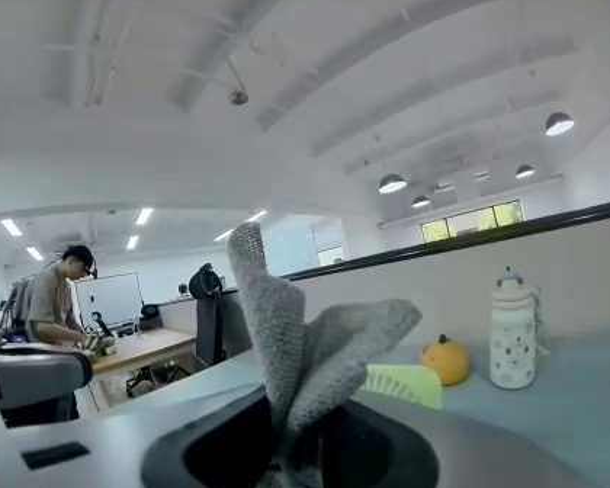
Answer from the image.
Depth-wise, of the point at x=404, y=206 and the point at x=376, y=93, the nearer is the point at x=376, y=93.
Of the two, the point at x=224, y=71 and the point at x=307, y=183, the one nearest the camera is the point at x=224, y=71.
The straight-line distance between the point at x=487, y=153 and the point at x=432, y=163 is 4.5 feet.
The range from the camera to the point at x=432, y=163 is 16.9 feet.
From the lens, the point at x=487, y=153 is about 14.2 feet away.
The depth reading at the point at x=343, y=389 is 0.2 feet.
